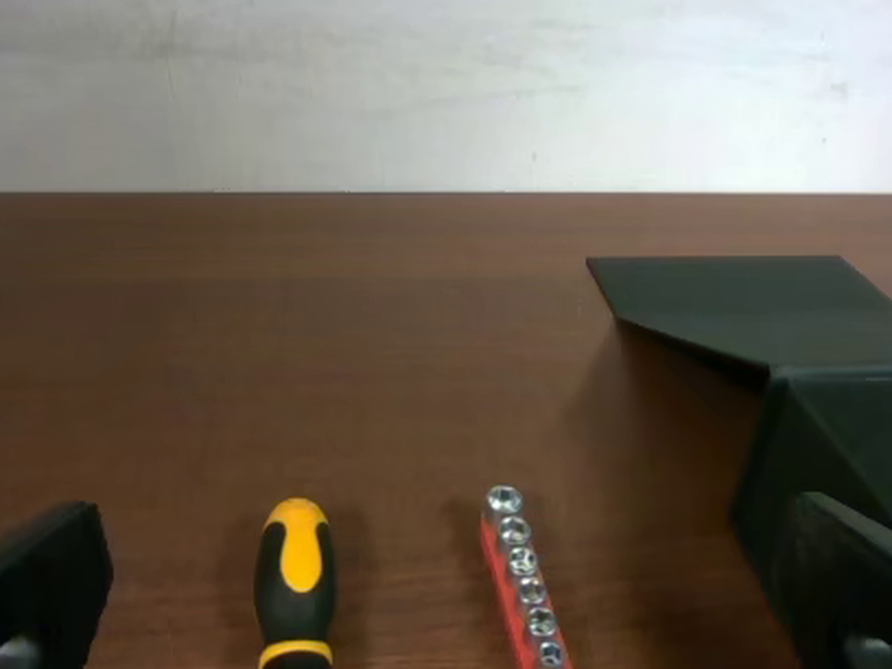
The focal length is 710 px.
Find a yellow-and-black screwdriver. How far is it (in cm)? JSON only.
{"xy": [294, 587], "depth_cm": 25.3}
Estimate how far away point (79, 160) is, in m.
0.596
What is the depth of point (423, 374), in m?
0.415
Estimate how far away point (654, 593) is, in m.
0.292
